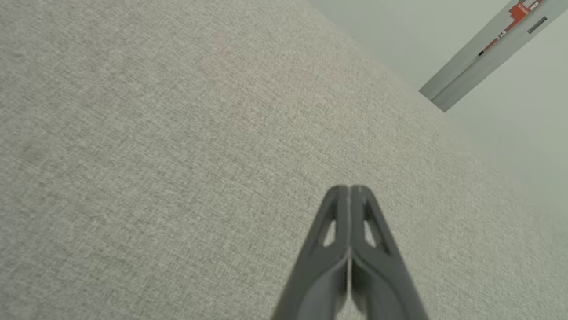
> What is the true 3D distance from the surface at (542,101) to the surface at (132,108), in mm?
The distance is about 749 mm.
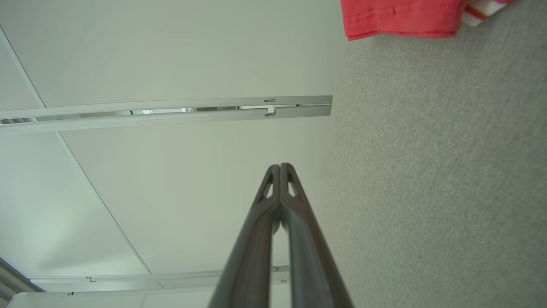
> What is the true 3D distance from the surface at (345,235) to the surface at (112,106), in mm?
The distance is about 722 mm.
